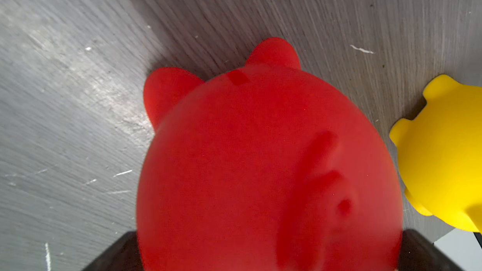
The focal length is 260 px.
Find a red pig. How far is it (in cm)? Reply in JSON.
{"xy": [270, 211], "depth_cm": 6.9}
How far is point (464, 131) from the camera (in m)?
0.193
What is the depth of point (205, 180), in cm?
7.1
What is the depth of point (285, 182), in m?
0.071
